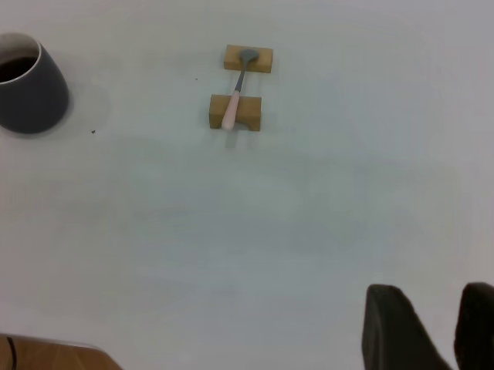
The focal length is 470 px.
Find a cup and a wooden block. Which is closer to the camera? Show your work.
Cup: pixel (33, 85), depth ~ 50.6 cm
Wooden block: pixel (263, 63), depth ~ 59.0 cm
Compare the depths: 50.6 < 59.0
Closer to the camera: cup
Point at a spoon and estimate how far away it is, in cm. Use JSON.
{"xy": [248, 54], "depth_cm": 59.3}
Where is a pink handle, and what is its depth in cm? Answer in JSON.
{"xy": [228, 119], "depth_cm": 51.8}
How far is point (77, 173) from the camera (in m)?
0.53
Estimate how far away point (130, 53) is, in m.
0.61
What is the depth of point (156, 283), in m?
0.47
